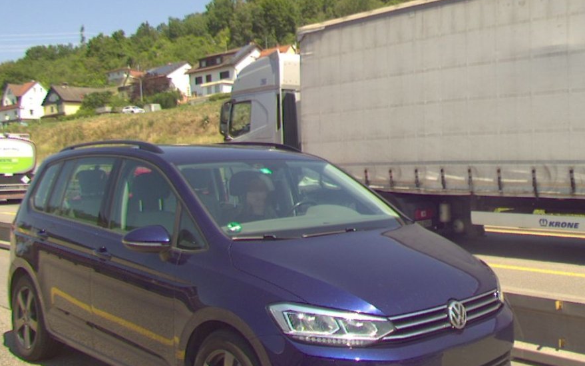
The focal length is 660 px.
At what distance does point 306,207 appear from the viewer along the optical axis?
5329 millimetres

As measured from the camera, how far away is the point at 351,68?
11.9 metres

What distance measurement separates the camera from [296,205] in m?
5.45

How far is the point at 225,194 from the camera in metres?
6.31

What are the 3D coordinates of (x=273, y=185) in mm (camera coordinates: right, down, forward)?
(-131, 17, 5537)

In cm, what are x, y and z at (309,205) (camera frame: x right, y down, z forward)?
(15, 17, 551)

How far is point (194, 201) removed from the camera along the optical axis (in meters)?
6.09

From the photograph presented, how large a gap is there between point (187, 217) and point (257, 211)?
108 cm

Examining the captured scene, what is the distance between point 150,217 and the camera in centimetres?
457

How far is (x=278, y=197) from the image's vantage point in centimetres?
545

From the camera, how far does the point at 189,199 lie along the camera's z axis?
6037mm

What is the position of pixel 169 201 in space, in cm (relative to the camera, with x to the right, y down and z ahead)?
(-107, 15, 629)

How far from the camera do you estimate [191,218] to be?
600 cm
